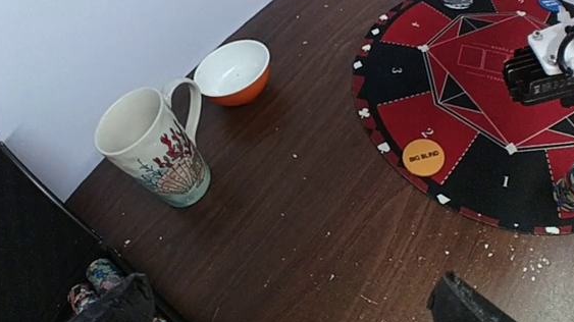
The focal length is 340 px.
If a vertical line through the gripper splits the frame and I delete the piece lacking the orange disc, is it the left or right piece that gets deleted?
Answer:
Left.
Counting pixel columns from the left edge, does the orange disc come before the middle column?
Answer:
No.
